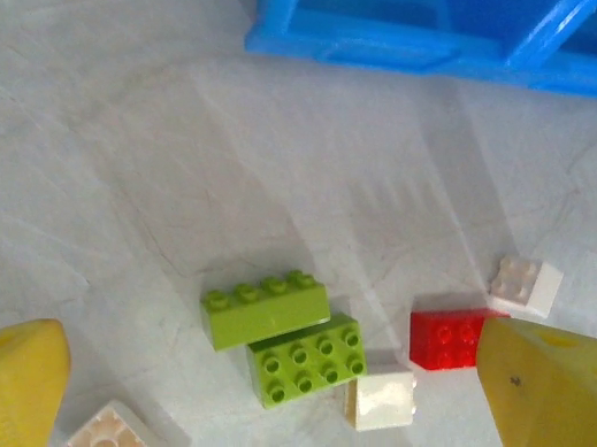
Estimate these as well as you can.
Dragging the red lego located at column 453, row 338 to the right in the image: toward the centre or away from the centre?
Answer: away from the centre
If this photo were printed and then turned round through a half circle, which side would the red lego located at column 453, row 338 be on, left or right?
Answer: left
